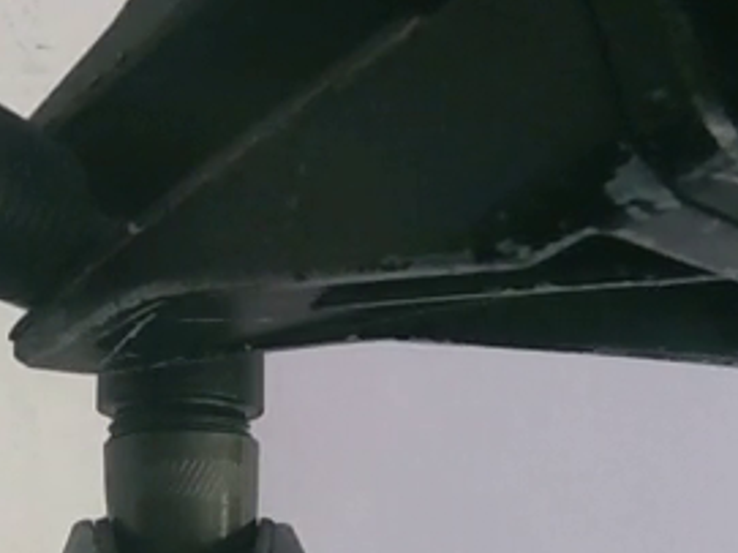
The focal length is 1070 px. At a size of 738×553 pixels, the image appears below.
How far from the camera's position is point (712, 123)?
0.07 meters

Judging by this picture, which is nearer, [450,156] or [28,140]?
[450,156]

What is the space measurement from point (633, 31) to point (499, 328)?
0.198 feet

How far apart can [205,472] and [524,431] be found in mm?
552

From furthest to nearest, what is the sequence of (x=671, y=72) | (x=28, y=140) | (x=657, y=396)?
(x=657, y=396) → (x=28, y=140) → (x=671, y=72)

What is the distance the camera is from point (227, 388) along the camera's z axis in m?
0.14

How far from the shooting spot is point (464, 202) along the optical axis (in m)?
0.08

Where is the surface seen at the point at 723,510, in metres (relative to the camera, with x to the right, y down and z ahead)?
(0.204, 0.138, 0.642)

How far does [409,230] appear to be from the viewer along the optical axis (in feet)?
0.27

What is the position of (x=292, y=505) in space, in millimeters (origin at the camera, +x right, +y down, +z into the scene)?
(-51, 153, 701)

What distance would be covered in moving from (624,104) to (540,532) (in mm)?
623

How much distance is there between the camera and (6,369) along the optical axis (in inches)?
17.42

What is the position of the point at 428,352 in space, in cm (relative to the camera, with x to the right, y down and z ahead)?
(3.6, 5.0, 69.0)

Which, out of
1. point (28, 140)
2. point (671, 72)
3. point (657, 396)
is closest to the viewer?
point (671, 72)

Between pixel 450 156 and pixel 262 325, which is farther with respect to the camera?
pixel 262 325

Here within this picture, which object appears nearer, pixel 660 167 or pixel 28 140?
pixel 660 167

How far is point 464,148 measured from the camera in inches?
3.16

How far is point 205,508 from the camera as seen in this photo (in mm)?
136

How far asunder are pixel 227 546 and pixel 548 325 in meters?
0.05

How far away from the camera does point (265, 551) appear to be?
124mm

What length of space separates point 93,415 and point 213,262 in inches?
17.43

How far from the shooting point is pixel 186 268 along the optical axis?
102mm
